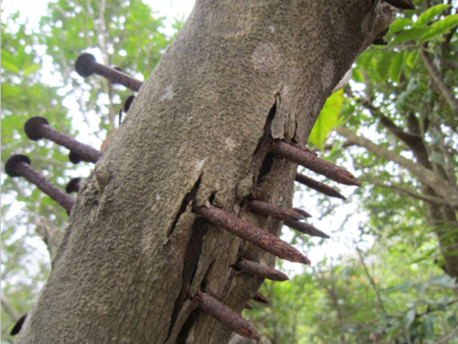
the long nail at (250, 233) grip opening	6 millimeters.
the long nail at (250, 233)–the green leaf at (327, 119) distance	178 millimeters.
